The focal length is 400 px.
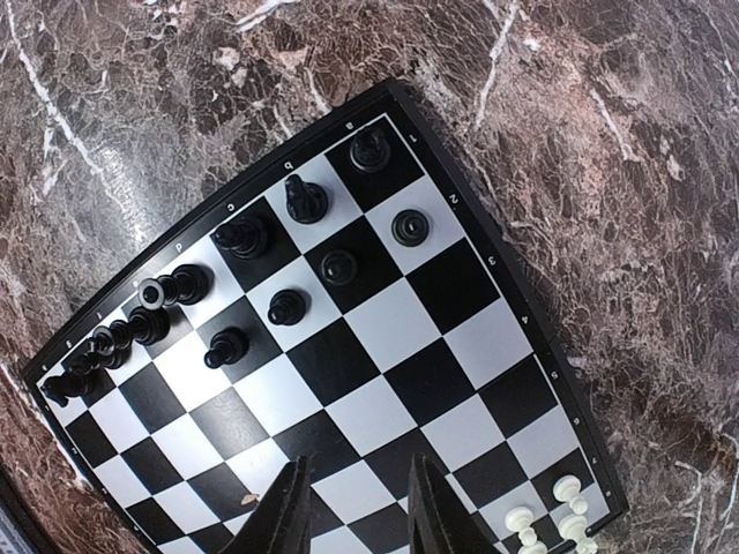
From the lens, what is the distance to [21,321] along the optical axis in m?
0.199

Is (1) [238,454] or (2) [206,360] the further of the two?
(1) [238,454]

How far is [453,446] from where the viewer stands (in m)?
0.176

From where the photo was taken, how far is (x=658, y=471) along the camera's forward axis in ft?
0.626

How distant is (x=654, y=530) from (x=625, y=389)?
0.142 meters

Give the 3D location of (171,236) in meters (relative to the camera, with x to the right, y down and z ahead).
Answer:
(-0.088, -0.020, 0.172)

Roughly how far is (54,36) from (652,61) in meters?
0.384

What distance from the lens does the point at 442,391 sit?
0.173 metres

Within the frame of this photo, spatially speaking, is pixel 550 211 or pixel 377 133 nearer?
pixel 377 133

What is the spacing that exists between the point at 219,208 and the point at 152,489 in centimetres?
16.6

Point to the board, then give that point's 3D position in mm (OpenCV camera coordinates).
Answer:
[381, 404], at (10, 58, 175)

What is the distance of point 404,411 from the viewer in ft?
0.573

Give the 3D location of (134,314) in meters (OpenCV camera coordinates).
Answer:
(-0.106, 0.017, 0.167)

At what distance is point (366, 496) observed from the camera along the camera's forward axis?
18.0cm

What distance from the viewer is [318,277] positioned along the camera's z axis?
170mm

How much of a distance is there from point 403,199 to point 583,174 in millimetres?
99

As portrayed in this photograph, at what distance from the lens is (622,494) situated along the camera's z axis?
17.7 centimetres

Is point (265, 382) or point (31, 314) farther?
point (31, 314)
